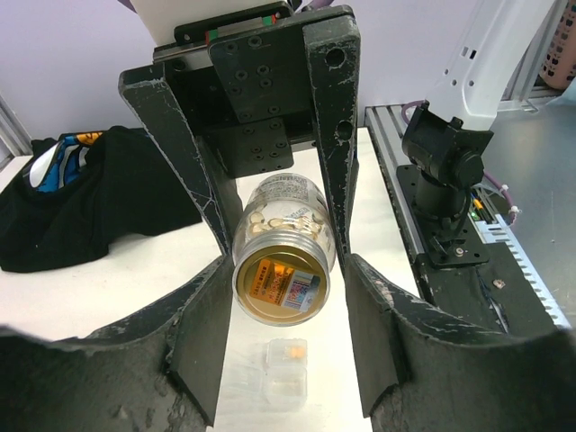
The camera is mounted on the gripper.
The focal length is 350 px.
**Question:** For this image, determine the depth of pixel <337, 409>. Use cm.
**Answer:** 32.1 cm

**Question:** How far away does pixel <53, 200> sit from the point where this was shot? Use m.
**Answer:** 0.500 m

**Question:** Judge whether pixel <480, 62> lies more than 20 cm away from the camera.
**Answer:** yes

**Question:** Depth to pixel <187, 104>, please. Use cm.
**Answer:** 15.9 cm

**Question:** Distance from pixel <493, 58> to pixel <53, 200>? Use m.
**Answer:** 0.575 m

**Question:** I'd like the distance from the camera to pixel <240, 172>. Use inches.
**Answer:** 8.6 in

